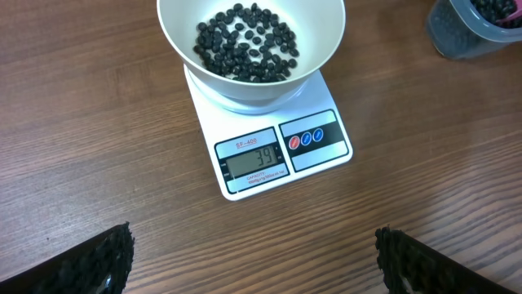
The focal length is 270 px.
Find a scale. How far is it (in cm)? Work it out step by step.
Pixel: (278, 140)
Edge pixels: (204, 135), (330, 95)
Size in pixels = sqrt((330 - 204)**2 + (135 - 95)**2) = 132 px
Real size ~ 15.1 cm
Distance from the camera = focal length * real size / size in pixels = 270 * 15.1 / 132 = 30.9 cm
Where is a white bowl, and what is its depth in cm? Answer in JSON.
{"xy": [314, 17], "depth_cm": 28.5}
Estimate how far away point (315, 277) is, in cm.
27.0
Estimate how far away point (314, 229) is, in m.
0.283
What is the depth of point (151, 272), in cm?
25.6
